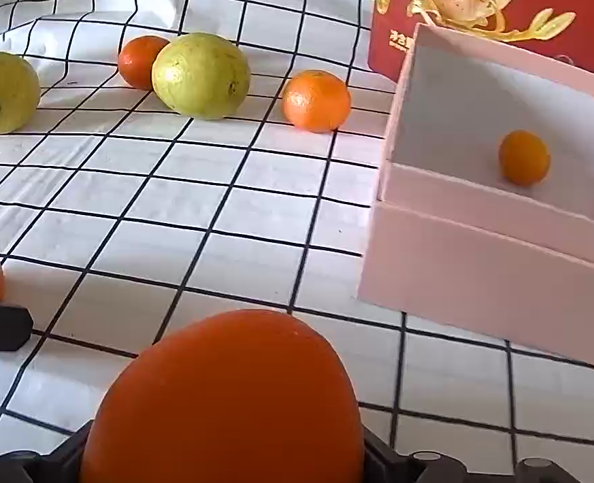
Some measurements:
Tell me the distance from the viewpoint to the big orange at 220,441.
The camera is 88 mm from the big orange at 220,441.
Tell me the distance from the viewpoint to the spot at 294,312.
The camera is 206 mm from the spot at 294,312.
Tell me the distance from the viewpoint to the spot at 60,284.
The camera is 209 mm from the spot at 60,284.
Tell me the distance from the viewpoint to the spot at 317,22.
The camera is 395 mm from the spot at 317,22.
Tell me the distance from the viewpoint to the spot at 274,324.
The camera is 105 mm from the spot at 274,324.
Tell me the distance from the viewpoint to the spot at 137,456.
The camera is 85 mm from the spot at 137,456.
